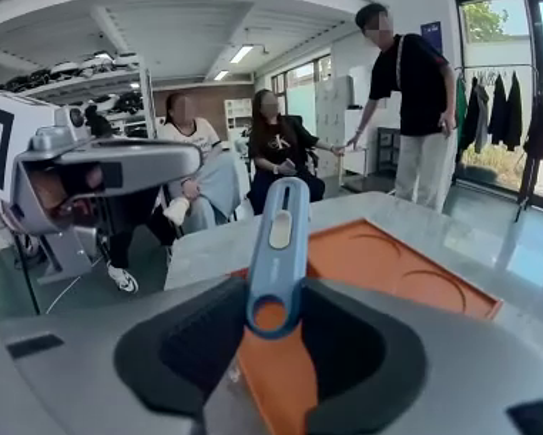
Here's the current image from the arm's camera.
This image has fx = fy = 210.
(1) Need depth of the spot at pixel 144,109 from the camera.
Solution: ~1.736 m
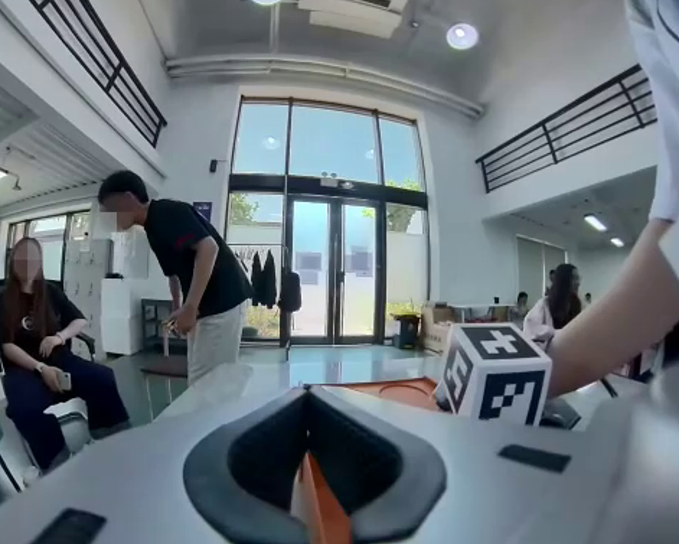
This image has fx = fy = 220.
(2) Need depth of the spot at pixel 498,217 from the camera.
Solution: ~3.832 m
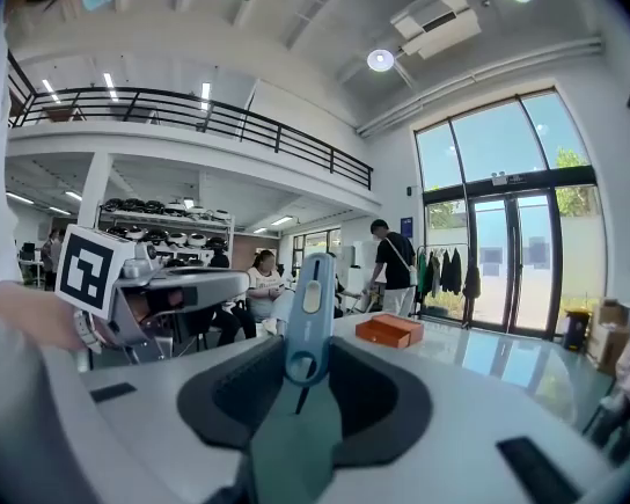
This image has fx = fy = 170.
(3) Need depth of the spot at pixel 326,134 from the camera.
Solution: ~3.667 m
